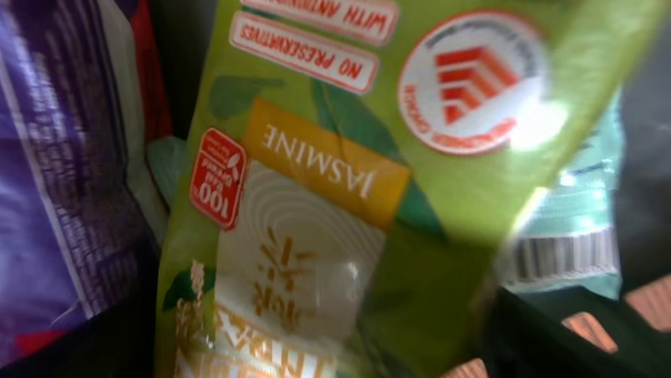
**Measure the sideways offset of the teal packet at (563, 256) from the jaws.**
right 66 millimeters

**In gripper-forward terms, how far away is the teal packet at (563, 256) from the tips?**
5 millimeters

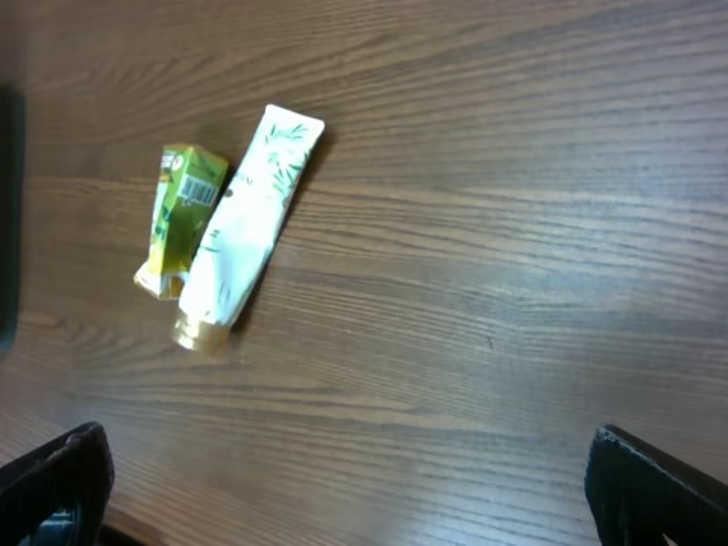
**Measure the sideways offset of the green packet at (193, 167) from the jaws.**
left 131 millimeters

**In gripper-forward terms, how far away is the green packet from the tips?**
341 millimeters

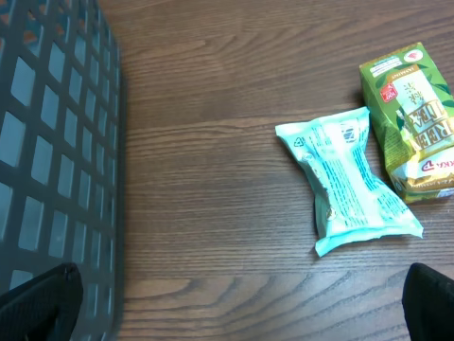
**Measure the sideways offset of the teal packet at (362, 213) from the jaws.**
right 98 millimeters

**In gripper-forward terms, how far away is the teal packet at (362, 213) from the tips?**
128 millimeters

